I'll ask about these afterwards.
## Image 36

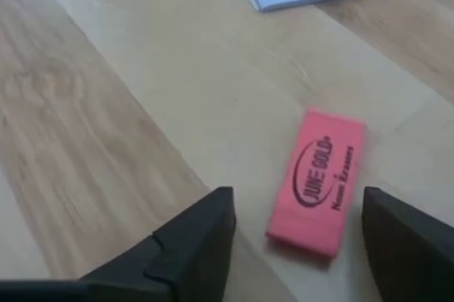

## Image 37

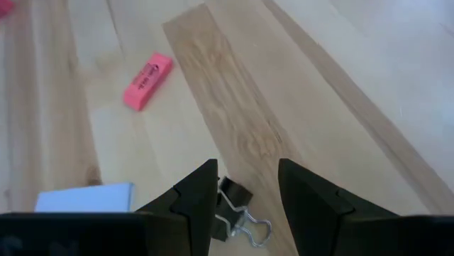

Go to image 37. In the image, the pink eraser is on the left.
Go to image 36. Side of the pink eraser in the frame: right.
